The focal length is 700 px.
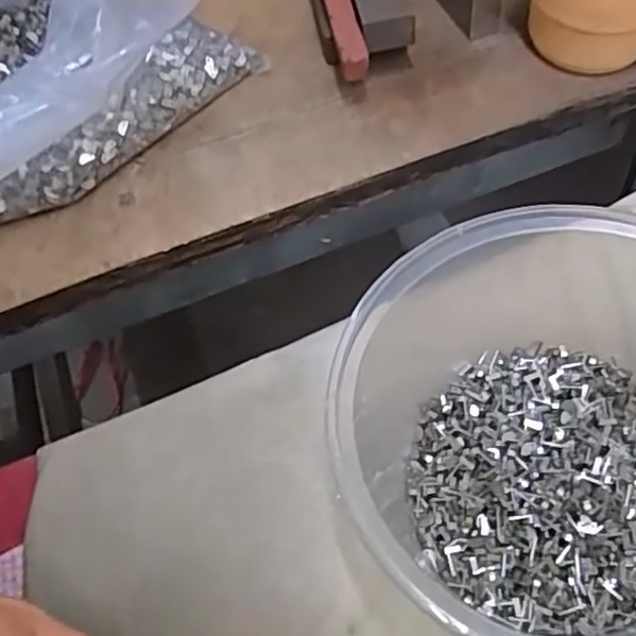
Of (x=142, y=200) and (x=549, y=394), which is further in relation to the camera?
(x=142, y=200)

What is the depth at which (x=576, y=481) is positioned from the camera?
0.223 meters

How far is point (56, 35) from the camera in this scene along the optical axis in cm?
30.9

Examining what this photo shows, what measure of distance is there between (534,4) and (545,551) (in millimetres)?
246

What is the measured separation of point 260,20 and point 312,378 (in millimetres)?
197

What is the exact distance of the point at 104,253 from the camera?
30.1 centimetres

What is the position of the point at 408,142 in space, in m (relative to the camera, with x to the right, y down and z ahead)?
(0.041, -0.078, 0.313)

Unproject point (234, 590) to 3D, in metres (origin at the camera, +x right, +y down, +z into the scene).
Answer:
(-0.029, 0.095, 0.243)

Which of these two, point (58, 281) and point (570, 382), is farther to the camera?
point (58, 281)

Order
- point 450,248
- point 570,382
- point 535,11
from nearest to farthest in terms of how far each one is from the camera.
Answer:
point 450,248
point 570,382
point 535,11

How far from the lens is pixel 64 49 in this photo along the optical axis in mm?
302

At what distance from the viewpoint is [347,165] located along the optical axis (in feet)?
1.013

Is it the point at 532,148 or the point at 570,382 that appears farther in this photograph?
the point at 532,148

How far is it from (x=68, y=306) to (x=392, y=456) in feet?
0.483

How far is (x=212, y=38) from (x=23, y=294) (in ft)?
0.480

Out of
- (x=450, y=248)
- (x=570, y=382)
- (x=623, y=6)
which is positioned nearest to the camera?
(x=450, y=248)

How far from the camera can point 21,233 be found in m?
0.311

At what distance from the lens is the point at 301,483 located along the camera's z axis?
258 mm

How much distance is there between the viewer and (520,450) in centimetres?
23.2

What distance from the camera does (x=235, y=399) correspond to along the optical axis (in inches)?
11.45

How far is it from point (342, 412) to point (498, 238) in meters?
0.080

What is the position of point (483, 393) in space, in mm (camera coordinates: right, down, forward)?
(61, 28, 253)

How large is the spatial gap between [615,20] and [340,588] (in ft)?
0.840
